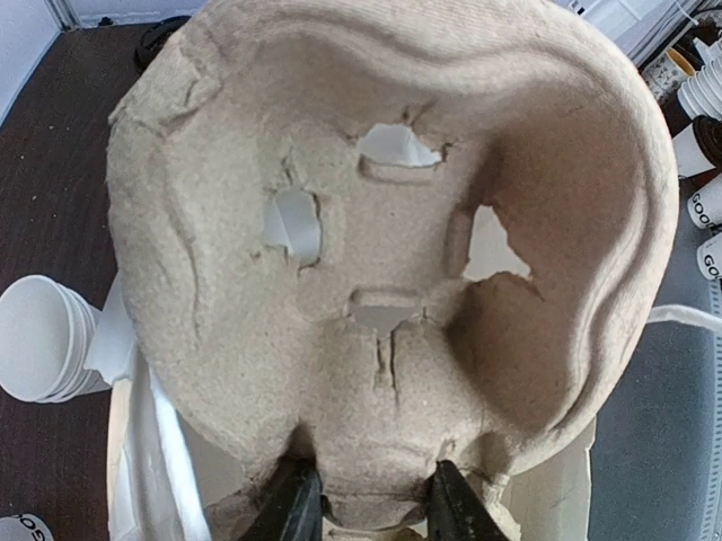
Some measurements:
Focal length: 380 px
the spot at pixel (73,120) range from camera: 15 inches
the spot at pixel (465,319) range from camera: 4 inches
the spot at pixel (545,311) range from camera: 3 inches
